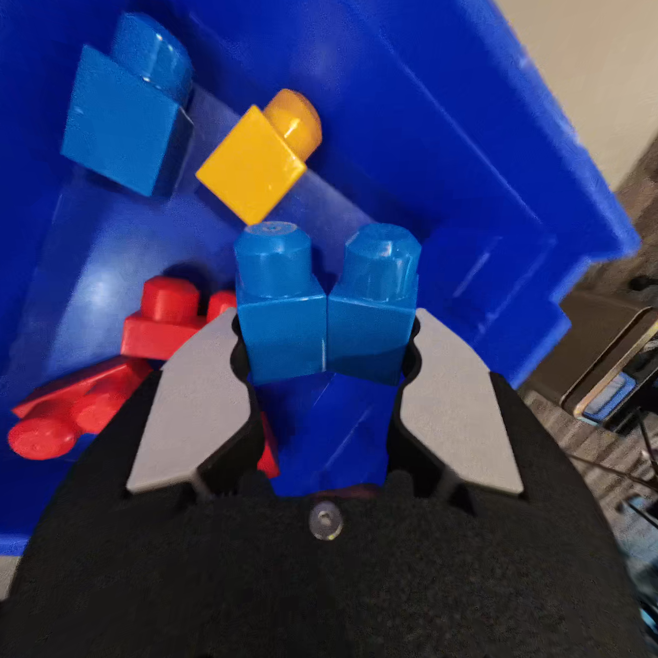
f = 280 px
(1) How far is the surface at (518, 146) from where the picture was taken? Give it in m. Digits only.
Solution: 0.089
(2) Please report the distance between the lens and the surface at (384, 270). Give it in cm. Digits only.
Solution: 9.1
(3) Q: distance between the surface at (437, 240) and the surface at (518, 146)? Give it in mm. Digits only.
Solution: 91
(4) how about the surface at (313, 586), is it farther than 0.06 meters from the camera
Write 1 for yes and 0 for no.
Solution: 0
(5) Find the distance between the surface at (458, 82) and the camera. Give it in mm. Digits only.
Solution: 80
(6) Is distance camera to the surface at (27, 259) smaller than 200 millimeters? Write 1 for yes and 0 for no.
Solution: 1
